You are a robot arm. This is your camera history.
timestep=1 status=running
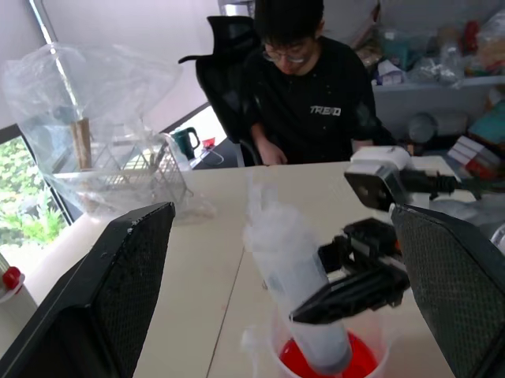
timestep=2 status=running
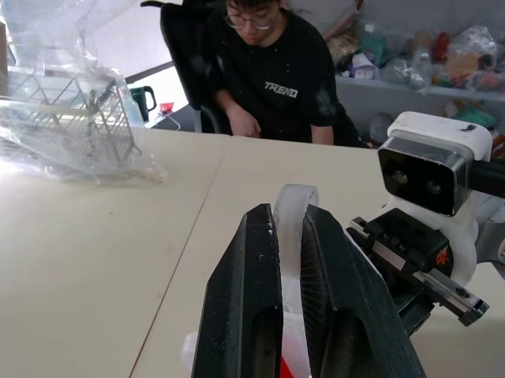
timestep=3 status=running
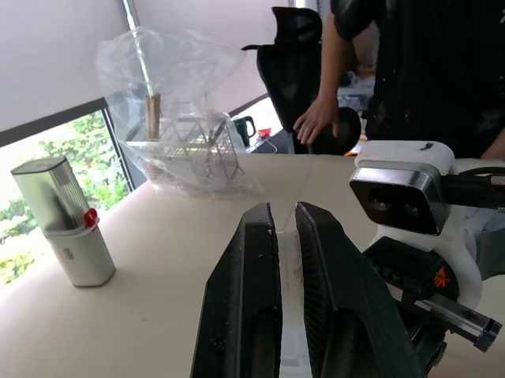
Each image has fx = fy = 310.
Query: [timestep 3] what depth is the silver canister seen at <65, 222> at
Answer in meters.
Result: 0.422 m from the camera.
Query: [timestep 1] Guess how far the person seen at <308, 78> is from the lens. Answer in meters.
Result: Roughly 0.904 m.
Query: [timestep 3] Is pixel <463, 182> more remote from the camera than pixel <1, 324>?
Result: No
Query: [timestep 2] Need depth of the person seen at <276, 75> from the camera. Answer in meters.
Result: Close to 0.917 m.
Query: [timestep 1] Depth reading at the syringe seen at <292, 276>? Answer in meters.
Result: The camera is 0.209 m from the syringe seen at <292, 276>.
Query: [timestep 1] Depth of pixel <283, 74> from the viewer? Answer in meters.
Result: Approximately 0.921 m.
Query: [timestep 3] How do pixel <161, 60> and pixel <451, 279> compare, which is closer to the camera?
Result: Should be pixel <451, 279>.
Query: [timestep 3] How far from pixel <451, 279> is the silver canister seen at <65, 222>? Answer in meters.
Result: Straight line: 0.446 m.
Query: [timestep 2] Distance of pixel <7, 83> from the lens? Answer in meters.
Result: Approximately 0.389 m.
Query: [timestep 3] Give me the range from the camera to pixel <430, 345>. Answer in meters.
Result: Depth: 0.152 m.
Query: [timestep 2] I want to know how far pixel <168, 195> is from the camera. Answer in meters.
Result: 0.473 m or so.
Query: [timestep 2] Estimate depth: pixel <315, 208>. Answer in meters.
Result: The camera is 0.092 m from pixel <315, 208>.
